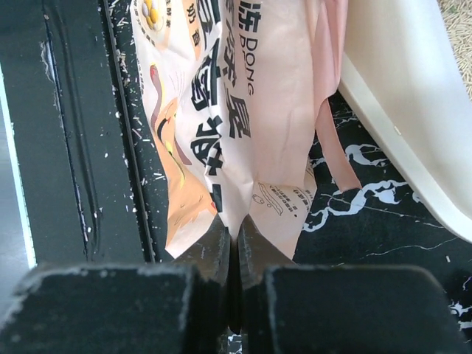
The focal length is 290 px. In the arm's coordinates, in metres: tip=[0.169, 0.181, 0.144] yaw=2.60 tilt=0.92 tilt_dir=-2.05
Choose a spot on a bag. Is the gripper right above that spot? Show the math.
Bag: pixel (240, 75)
Spot straight below the gripper: (249, 206)
Error right in the picture ≈ 0.005 m (measured in the arm's xy plane; from this camera angle, the point appears left of the landing spot)
Error up in the picture ≈ 0.066 m
Picture right, in the arm's axes = (cos(yaw), sin(yaw)) = (cos(2.60), sin(2.60)) = (-0.857, 0.516)
Picture up, in the arm's axes = (-sin(yaw), cos(yaw)) = (-0.516, -0.857)
Move = error right × picture right + error up × picture up = 0.005 × (-0.857, 0.516) + 0.066 × (-0.516, -0.857) = (-0.038, -0.054) m
Target = tip + move = (0.169, 0.181) + (-0.038, -0.054) = (0.131, 0.127) m
Distance to move = √((-0.038)² + (-0.054)²) = 0.066 m
Lined up (within 0.02 m)? 0.066 ≥ 0.02, so no
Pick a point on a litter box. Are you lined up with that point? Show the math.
Litter box: pixel (403, 88)
Spot straight below the gripper: (249, 206)
Error right in the picture ≈ 0.095 m
Error up in the picture ≈ 0.072 m
Picture right, in the arm's axes = (cos(yaw), sin(yaw)) = (cos(2.60), sin(2.60)) = (-0.857, 0.516)
Picture up, in the arm's axes = (-sin(yaw), cos(yaw)) = (-0.516, -0.857)
Move = error right × picture right + error up × picture up = 0.095 × (-0.857, 0.516) + 0.072 × (-0.516, -0.857) = (-0.119, -0.013) m
Target = tip + move = (0.169, 0.181) + (-0.119, -0.013) = (0.050, 0.168) m
Distance to move = √((-0.119)² + (-0.013)²) = 0.120 m
Lined up (within 0.02 m)? 0.120 ≥ 0.02, so no
